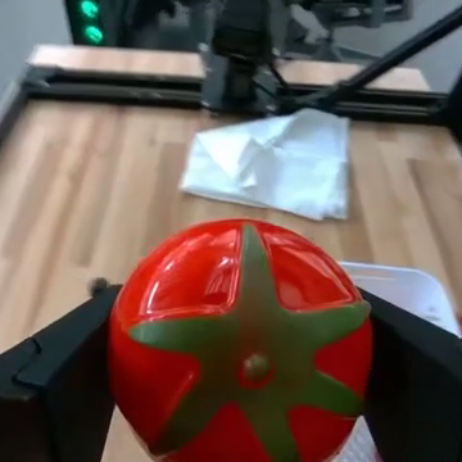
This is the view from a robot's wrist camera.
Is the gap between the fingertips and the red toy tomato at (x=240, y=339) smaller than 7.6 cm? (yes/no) yes
